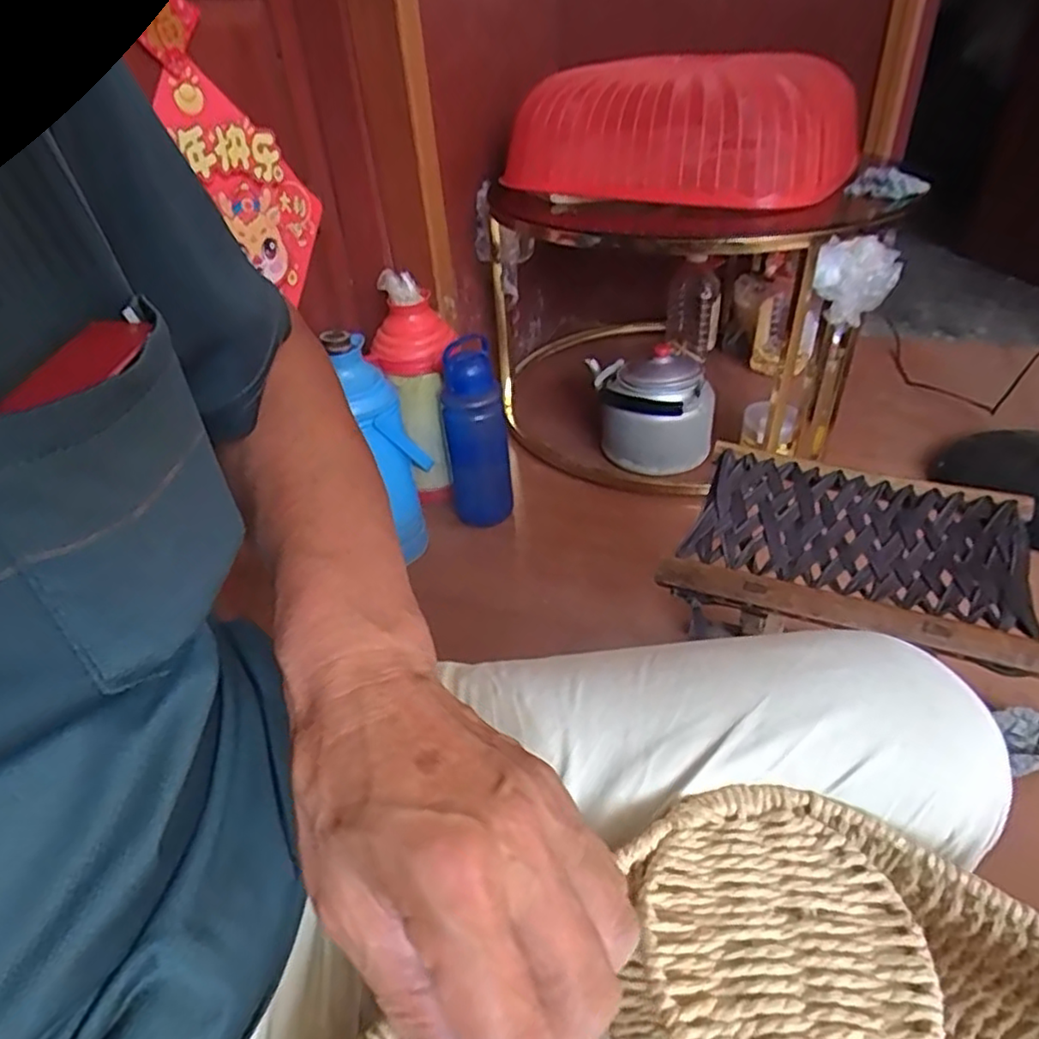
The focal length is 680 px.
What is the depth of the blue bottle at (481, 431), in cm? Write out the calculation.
Opposite edges: (462, 337), (488, 527)
Physical size ~ 32.8 cm
Apparent size = sqrt((488 - 462)**2 + (527 - 337)**2) = 192 px
Distance = focal length * physical size / apparent size = 680 * 32.8 / 192 = 116.2 cm
